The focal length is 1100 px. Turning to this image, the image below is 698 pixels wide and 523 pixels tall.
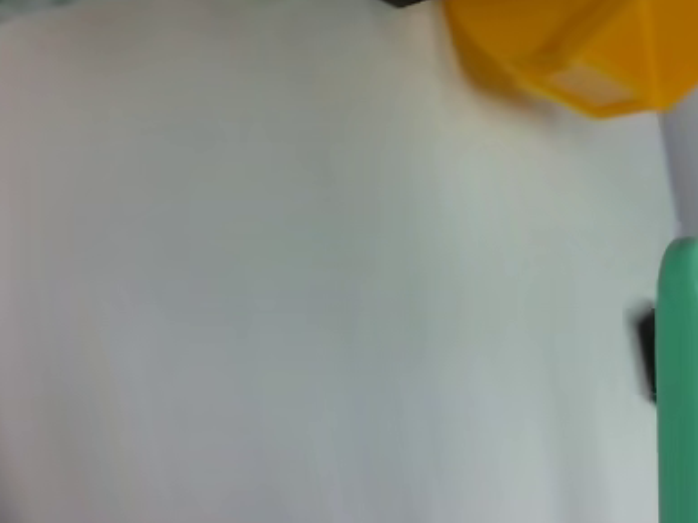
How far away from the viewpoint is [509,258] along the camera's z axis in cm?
50.9

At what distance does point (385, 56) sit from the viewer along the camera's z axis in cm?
43.3

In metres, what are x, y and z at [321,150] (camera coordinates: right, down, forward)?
(-0.009, -0.039, 0.381)

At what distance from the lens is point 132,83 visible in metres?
0.304

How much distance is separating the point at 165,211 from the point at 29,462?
0.268 ft

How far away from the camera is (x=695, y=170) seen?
0.817 metres

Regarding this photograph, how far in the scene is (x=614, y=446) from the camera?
592 mm

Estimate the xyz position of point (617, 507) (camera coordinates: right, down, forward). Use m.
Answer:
(0.143, 0.131, 0.581)

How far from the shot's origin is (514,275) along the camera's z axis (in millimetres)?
510

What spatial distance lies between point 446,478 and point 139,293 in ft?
0.577

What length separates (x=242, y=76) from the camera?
1.140ft

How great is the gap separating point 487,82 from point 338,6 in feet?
0.434

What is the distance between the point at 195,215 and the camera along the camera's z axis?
318 millimetres

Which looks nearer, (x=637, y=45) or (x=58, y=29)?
(x=58, y=29)

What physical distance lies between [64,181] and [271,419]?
100 millimetres

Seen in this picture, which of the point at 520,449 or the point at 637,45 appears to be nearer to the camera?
the point at 520,449

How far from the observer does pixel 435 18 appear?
1.569 ft

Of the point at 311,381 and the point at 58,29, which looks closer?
the point at 58,29

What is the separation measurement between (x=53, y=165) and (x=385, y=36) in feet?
0.638

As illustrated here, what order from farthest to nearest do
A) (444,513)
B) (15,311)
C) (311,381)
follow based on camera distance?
1. (444,513)
2. (311,381)
3. (15,311)

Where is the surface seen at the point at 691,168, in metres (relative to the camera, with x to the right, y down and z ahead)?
(0.259, -0.070, 0.819)

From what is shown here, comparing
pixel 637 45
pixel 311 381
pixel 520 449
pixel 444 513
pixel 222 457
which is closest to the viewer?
pixel 222 457

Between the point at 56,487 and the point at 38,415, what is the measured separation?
0.69 inches
